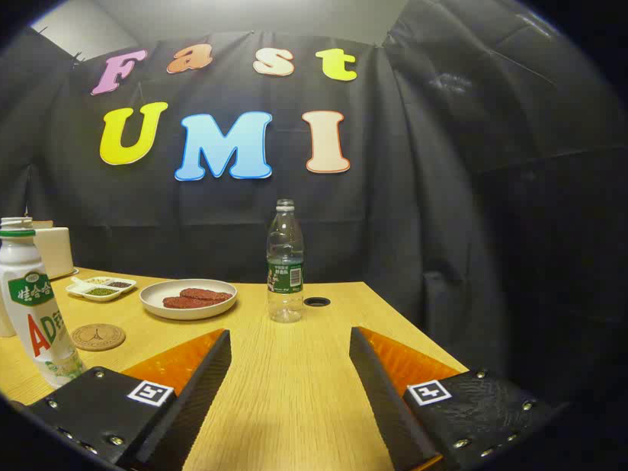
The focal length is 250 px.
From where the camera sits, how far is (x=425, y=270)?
0.801 metres

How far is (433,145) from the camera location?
76.6 cm

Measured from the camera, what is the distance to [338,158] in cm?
79.7

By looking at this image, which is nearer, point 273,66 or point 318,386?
point 318,386

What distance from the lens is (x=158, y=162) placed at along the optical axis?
0.681 metres

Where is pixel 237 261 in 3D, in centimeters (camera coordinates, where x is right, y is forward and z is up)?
(-23.9, 75.2, -9.5)

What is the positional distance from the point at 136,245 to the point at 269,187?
502mm

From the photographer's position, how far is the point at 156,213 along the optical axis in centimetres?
69.0

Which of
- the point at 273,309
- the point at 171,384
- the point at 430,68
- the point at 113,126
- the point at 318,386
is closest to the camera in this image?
the point at 171,384

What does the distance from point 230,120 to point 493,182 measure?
3.039 feet

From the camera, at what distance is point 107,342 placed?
0.729 feet

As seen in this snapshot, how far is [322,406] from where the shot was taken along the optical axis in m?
0.180

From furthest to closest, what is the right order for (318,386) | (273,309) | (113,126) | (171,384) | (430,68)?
(430,68) → (113,126) → (273,309) → (318,386) → (171,384)

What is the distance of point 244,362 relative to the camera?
0.252 m

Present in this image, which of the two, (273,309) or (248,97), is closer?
(273,309)

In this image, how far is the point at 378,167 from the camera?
815mm

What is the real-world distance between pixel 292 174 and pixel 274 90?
0.381 m

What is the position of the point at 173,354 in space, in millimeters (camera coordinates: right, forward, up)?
(-69, 96, -69)

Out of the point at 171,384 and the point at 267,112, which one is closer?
the point at 171,384

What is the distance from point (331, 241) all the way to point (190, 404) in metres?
0.748

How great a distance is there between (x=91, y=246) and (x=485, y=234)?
1383 millimetres

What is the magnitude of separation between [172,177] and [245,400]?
0.759m

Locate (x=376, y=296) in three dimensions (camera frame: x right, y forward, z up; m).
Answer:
(0.139, 0.522, -0.153)
